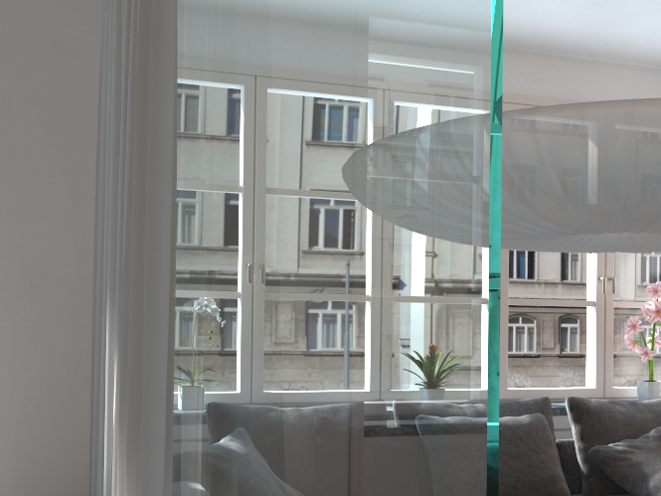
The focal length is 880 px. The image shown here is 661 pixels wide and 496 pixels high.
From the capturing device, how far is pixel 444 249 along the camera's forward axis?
64 cm

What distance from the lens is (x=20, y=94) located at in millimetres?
3250

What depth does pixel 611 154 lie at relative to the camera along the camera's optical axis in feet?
5.64

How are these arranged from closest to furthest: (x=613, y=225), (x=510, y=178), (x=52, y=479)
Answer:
(x=510, y=178) < (x=613, y=225) < (x=52, y=479)

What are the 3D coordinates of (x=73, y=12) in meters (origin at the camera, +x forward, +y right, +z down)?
(3.33, -0.94, -0.86)

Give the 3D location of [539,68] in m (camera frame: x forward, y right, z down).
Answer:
(5.03, 1.18, -1.01)

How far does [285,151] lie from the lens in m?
1.09

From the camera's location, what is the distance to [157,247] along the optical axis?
1.59m

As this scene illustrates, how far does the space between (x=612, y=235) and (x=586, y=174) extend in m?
0.74

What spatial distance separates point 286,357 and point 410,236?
393 millimetres

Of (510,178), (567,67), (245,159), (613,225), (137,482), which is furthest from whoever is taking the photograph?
(567,67)

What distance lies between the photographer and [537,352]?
2050 inches

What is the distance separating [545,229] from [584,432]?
2.43 metres

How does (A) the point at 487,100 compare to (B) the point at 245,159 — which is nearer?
(A) the point at 487,100

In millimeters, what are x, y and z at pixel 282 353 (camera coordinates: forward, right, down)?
(1071, -58, 129)

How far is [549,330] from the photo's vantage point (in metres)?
52.1

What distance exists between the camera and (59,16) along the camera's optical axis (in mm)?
3316

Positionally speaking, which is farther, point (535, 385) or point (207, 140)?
point (535, 385)

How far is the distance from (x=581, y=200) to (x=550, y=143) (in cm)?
19

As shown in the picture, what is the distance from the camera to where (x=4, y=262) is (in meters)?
3.18

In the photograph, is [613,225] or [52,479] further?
[52,479]

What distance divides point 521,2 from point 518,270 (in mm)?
50007

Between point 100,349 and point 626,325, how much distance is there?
3.29 m
